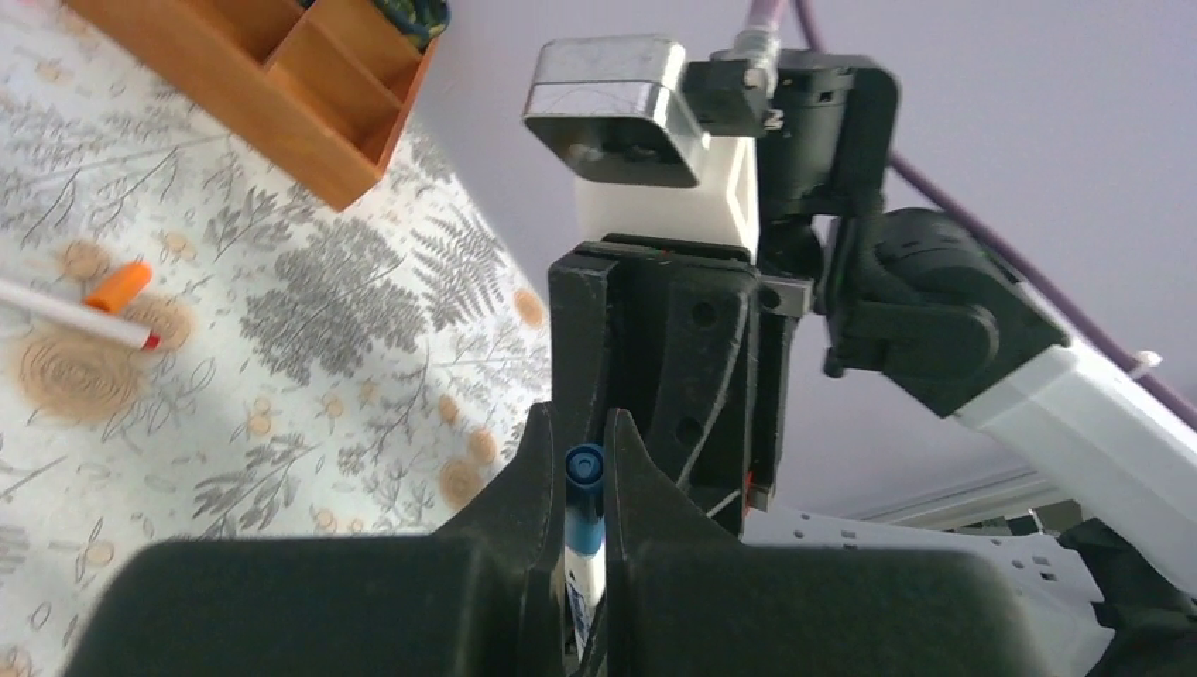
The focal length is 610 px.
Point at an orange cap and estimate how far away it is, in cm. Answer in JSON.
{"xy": [117, 289], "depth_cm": 27.4}
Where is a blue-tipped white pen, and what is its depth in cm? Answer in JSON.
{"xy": [583, 459], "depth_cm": 11.8}
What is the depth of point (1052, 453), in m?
0.273
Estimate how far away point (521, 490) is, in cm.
9.3
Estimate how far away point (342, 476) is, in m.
0.343
